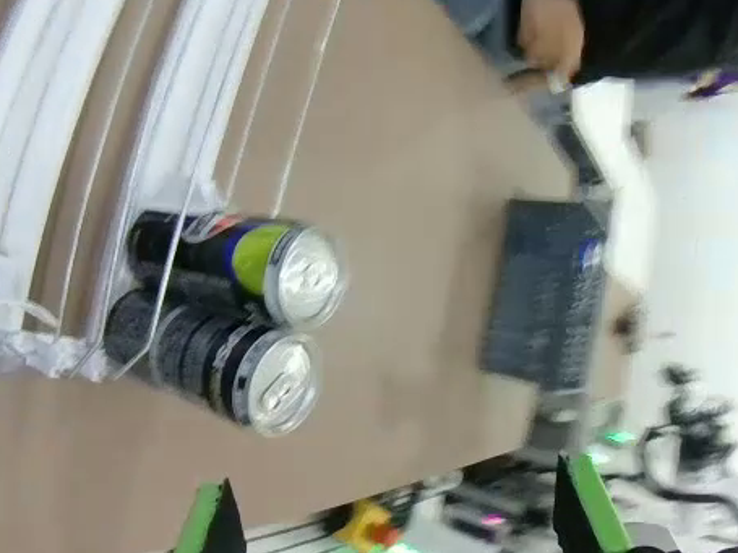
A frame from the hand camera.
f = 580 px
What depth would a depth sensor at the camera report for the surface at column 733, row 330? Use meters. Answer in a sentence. The z-distance from the camera to the surface at column 733, row 330 is 3.734 meters.
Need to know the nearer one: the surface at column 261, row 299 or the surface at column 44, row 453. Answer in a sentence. Of the surface at column 261, row 299 and the surface at column 44, row 453, the one in front from the camera's view is the surface at column 261, row 299.
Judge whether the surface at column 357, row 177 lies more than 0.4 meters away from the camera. yes
